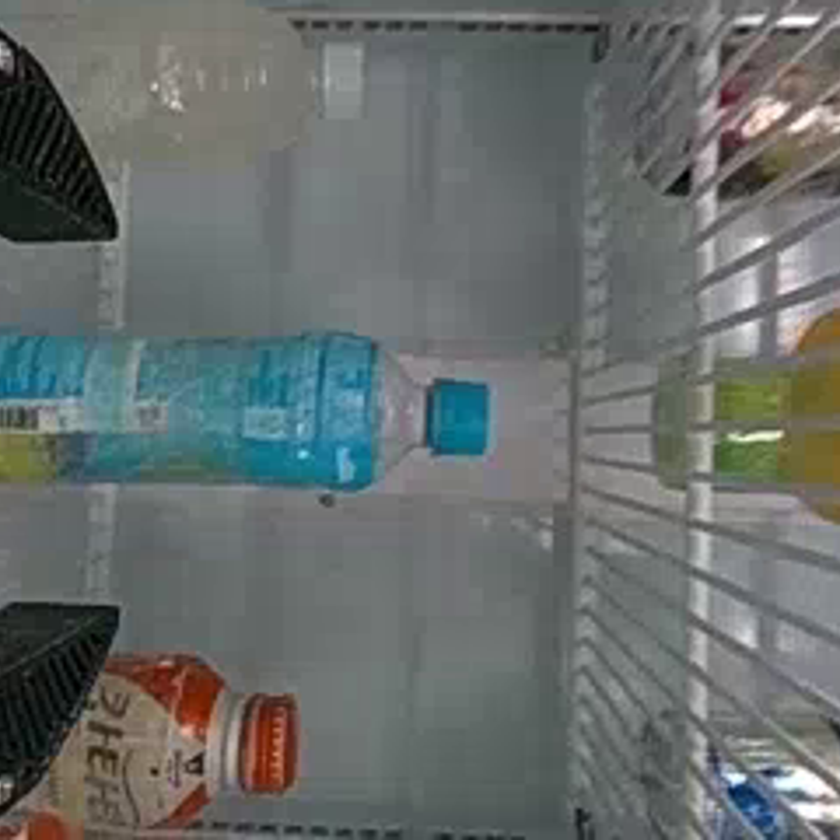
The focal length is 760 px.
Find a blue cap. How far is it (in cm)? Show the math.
Location: (456, 397)
Edge pixels: (458, 383), (458, 453)
Span in the image = 453 - 383 = 70 px
Real span ≈ 2.7 cm
Depth = focal length × real span / span in the image = 760 × 2.7 / 70 = 29.3 cm
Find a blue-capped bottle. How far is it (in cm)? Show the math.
Location: (281, 411)
Edge pixels: (223, 480), (224, 340)
Span in the image = √((224 - 223)² + (480 - 340)²) = 140 px
Real span ≈ 5.4 cm
Depth = focal length × real span / span in the image = 760 × 5.4 / 140 = 29.3 cm
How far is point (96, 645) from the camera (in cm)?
17.0
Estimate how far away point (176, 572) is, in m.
0.460
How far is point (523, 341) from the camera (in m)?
0.462
